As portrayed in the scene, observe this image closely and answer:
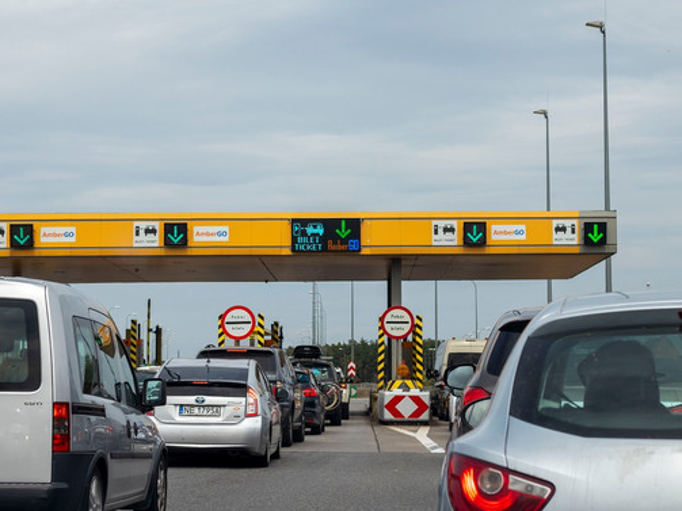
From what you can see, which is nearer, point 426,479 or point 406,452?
point 426,479

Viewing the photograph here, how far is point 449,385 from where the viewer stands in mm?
10841

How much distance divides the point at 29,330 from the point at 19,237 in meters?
28.4

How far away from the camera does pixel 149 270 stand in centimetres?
4119

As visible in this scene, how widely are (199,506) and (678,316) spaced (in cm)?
830

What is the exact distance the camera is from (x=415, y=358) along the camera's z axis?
3692cm

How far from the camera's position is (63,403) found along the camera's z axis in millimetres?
8139

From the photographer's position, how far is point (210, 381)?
57.5ft

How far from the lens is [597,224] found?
3563cm

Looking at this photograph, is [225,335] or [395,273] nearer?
[225,335]

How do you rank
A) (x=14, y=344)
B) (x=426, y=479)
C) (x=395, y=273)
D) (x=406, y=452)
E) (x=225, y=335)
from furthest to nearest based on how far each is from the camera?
(x=395, y=273) > (x=225, y=335) > (x=406, y=452) > (x=426, y=479) > (x=14, y=344)

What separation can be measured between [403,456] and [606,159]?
23.1 metres

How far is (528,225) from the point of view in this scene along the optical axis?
1409 inches

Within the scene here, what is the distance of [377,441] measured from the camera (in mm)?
25129

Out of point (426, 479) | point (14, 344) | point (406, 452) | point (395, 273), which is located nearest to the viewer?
point (14, 344)

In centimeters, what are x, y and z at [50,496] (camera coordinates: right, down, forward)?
(-164, 137, 803)

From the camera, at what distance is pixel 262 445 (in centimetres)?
1732

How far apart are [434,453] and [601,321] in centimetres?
1614

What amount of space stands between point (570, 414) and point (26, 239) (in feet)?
106

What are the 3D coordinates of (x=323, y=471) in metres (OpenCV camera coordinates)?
(-0.21, 2.58, 16.95)

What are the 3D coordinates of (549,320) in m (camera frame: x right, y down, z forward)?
(0.73, 0.23, 4.98)

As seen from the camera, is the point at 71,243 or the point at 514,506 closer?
the point at 514,506

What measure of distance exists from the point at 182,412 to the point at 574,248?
20034 mm
